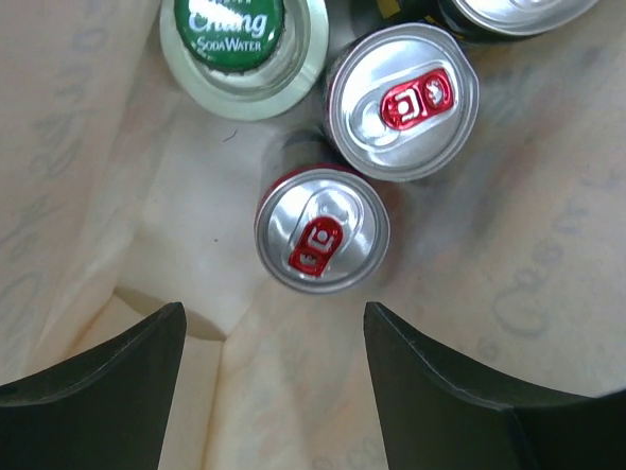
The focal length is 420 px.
**Say the depth of the silver can located at <403, 89>.**
5.5 in

**Give me the side offset to the silver can located at <403, 89>, measured from the fingertips.**
1.8 in right

